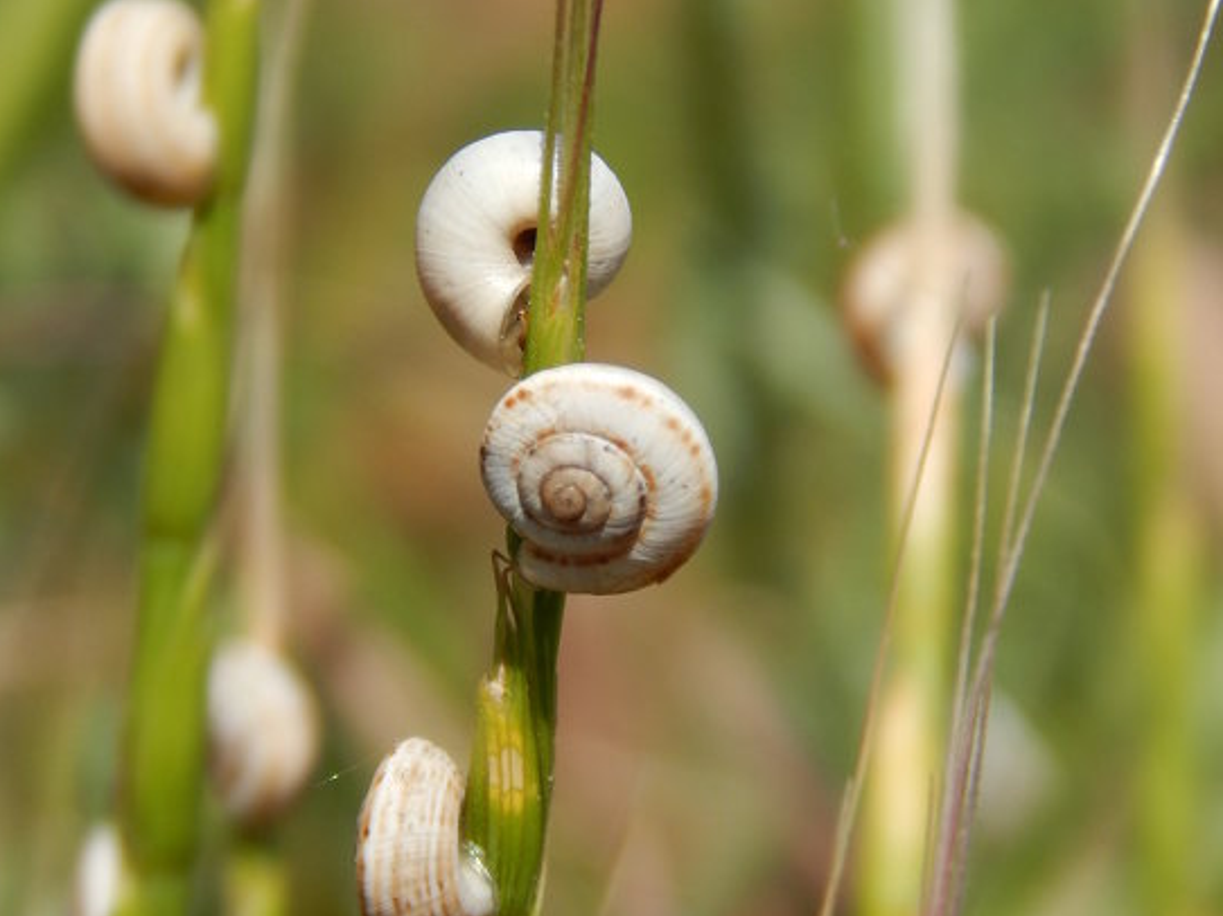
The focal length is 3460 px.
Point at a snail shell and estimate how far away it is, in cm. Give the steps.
Position in the image: (599, 477)
Endpoints: (513, 386), (682, 562)
Size in the image = sqrt((682 - 513)^2 + (562 - 386)^2) = 244 px
True size: about 1.2 cm
Depth = focal length * true size / size in the image = 3460 * 1.2 / 244 = 17.0 cm
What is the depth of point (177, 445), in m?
0.203
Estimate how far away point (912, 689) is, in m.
0.236
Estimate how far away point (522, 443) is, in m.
0.177
